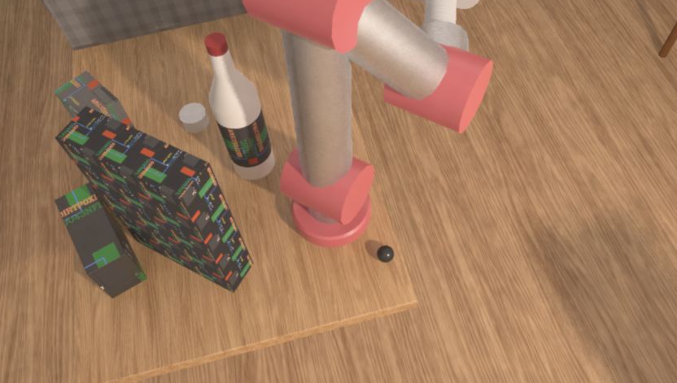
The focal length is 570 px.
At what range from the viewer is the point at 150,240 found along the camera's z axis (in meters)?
0.920

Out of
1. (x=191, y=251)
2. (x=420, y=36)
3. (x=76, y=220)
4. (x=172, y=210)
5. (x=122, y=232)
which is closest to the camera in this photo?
(x=420, y=36)

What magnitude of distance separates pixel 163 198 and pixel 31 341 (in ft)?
3.869

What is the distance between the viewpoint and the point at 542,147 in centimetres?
183.9

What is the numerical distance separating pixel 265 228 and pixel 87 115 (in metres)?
0.349

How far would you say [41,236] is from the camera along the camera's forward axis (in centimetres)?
177.3

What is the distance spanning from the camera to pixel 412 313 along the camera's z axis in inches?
62.07

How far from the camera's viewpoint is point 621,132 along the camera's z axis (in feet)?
6.072

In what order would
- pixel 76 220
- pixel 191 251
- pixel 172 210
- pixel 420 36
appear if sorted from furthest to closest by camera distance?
pixel 76 220 → pixel 191 251 → pixel 172 210 → pixel 420 36

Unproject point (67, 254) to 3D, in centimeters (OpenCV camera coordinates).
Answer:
(-81.7, 19.2, 173.3)

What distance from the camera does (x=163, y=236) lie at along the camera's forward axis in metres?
0.854

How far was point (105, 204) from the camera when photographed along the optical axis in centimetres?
95.5

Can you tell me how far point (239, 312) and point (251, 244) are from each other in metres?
0.120

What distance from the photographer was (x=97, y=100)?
0.927 meters

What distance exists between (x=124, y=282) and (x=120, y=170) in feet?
0.941

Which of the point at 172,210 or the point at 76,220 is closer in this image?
the point at 172,210

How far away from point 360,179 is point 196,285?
32.3 cm

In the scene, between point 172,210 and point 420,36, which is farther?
point 172,210

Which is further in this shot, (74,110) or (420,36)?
(74,110)

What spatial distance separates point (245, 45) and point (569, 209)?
1085mm

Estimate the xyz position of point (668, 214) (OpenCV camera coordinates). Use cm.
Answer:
(97.1, 6.7, 169.0)

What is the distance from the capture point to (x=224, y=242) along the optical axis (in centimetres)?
81.8

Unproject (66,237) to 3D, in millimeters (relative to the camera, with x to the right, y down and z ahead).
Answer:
(-837, 143, 1765)
